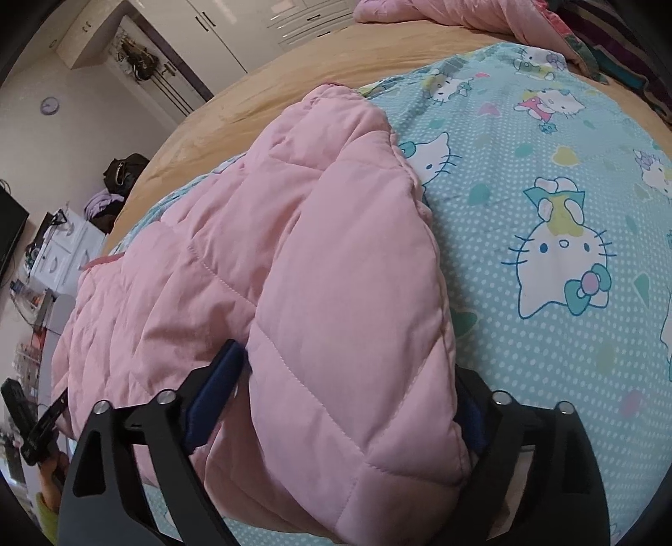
Of the spot at [194, 372] and the spot at [555, 292], the one with the larger depth is the spot at [555, 292].
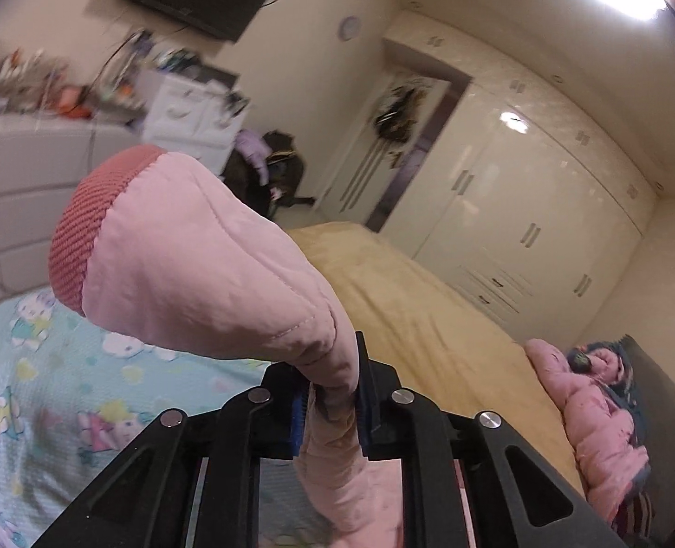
Of the spot at [277, 36] and the spot at [110, 112], the one with the larger depth is the spot at [277, 36].
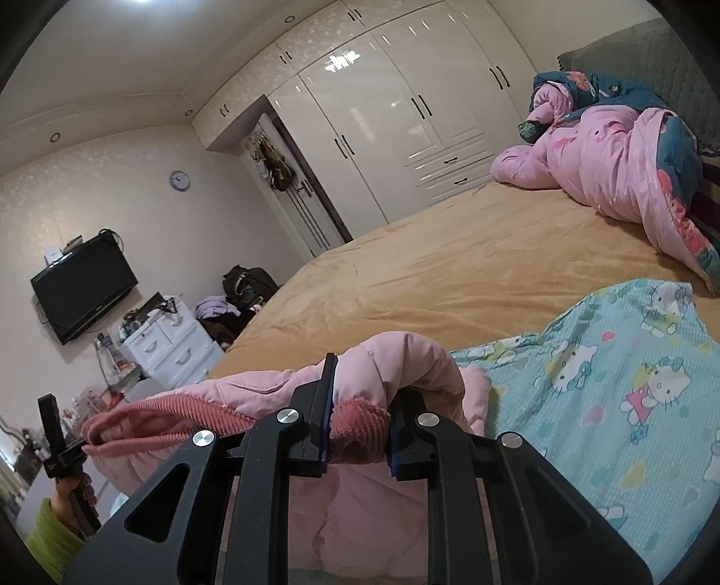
Of the spot at [469, 227] and the spot at [483, 466], the one with the larger depth is the spot at [469, 227].
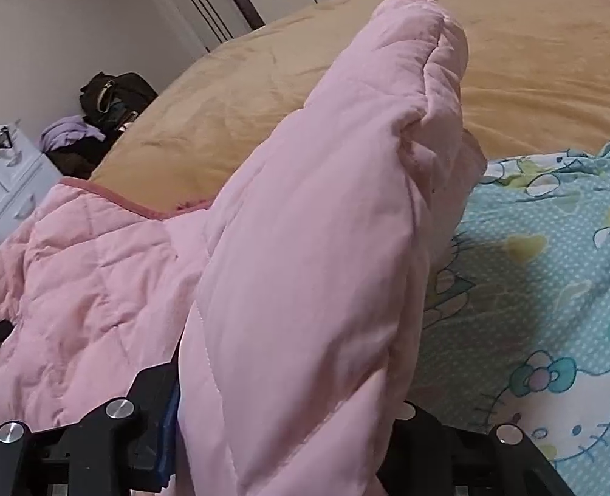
Of the spot at [68, 434] and the spot at [506, 54], the one with the larger depth is the spot at [506, 54].
